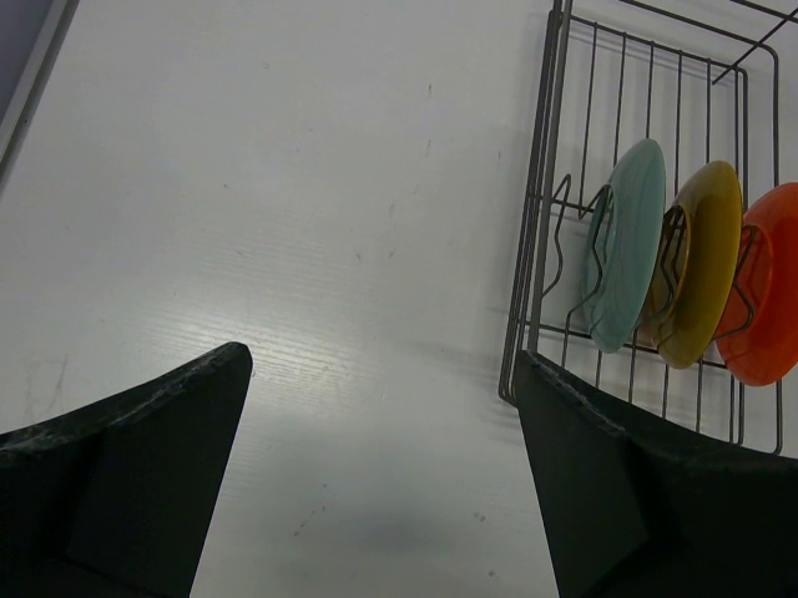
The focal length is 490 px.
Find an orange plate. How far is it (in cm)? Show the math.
Pixel: (761, 354)
Edge pixels: (757, 202), (757, 385)
Size in the image = 385 - 202 = 183 px
Actual size ≈ 13.2 cm
Distance from the camera = focal length × actual size / size in the image = 490 × 13.2 / 183 = 35.3 cm
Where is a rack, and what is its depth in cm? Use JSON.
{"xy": [721, 80], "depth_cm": 48.6}
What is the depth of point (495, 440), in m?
0.376
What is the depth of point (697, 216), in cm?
31.6
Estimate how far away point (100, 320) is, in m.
0.347
